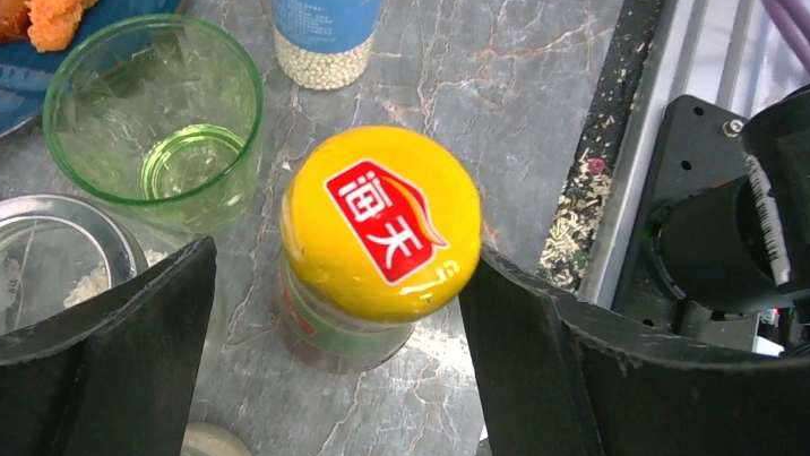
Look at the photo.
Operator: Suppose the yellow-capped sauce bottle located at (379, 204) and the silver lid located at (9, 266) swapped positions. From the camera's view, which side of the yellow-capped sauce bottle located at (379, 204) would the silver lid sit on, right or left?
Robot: Right
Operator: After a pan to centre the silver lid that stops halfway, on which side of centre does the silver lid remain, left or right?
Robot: Left
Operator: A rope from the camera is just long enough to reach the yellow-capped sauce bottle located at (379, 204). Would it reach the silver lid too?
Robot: No
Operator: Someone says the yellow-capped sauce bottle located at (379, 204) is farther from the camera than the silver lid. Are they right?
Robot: No
